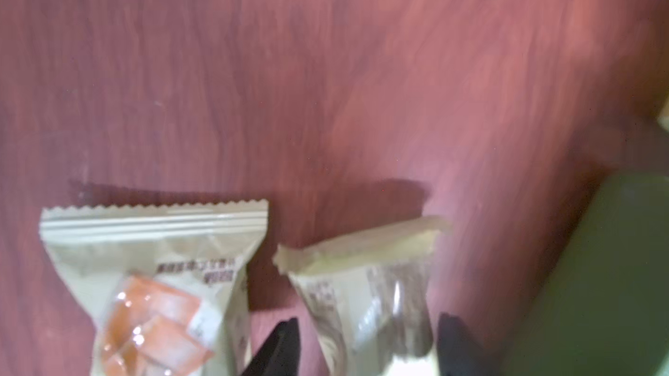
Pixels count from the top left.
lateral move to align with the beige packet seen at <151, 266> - left 6.0 cm
